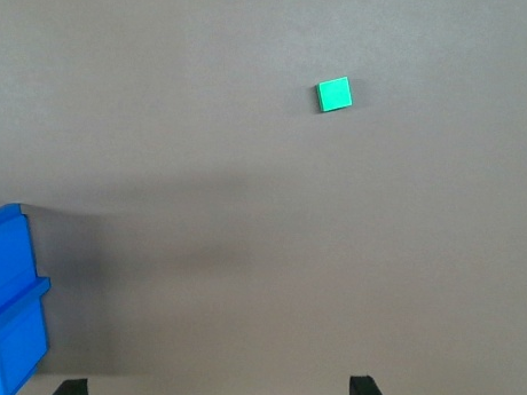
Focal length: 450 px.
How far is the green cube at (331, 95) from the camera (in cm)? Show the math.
Physical size ≈ 3.8 cm
Edge pixels: (319, 98), (349, 91)
Apparent size = √((349 − 319)² + (98 − 91)²) = 31 px
Distance from the camera = focal length × physical size ÷ apparent size = 450 × 3.8 ÷ 31 = 55.2 cm
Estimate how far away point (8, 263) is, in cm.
58.5
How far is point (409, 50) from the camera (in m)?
0.556
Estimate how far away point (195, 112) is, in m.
0.593
